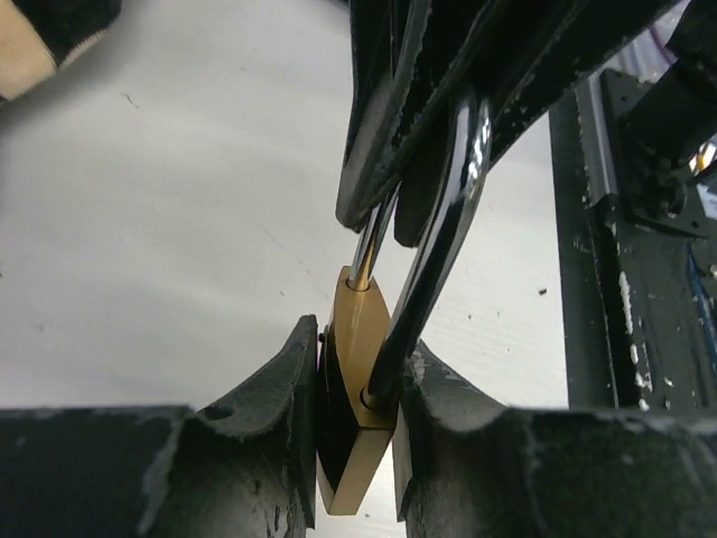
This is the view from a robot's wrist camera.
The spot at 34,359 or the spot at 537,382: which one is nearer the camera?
spot at 34,359
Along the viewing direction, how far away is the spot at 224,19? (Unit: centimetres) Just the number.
35.4
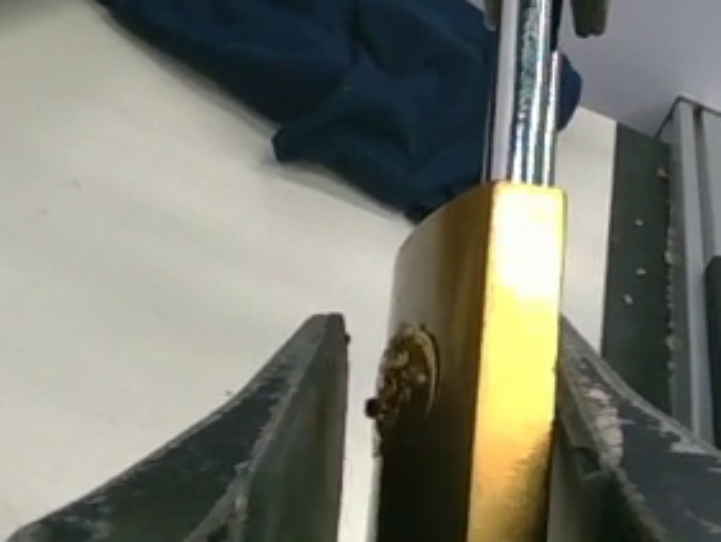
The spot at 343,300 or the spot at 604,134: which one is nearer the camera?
spot at 343,300
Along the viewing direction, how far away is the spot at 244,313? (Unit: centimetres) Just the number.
42.2
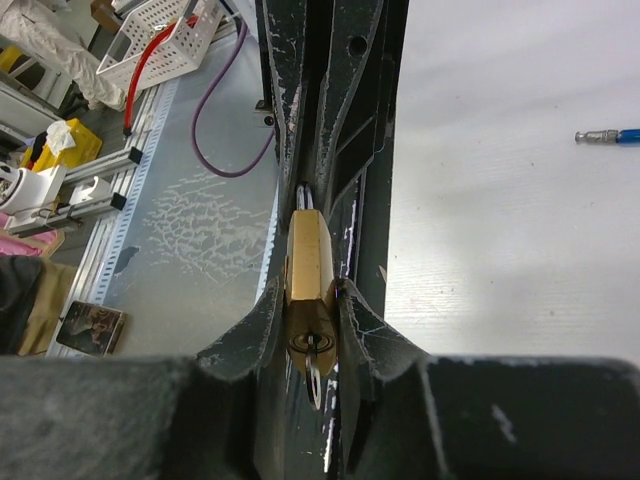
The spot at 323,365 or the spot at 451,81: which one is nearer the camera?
spot at 323,365
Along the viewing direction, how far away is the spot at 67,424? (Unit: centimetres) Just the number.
3.1
